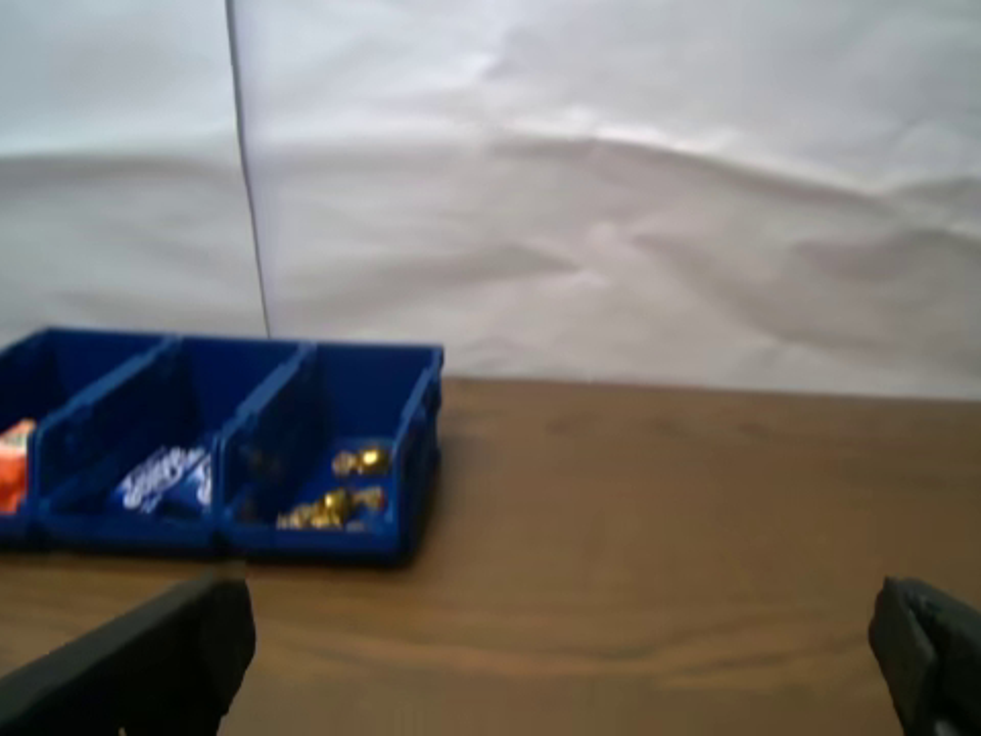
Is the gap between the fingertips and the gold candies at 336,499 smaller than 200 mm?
no
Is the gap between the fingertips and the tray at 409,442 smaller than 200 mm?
no
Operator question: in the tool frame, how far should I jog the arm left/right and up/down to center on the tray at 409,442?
98 mm to the left, 146 mm down
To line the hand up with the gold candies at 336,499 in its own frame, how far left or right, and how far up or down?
150 mm to the left, 193 mm down
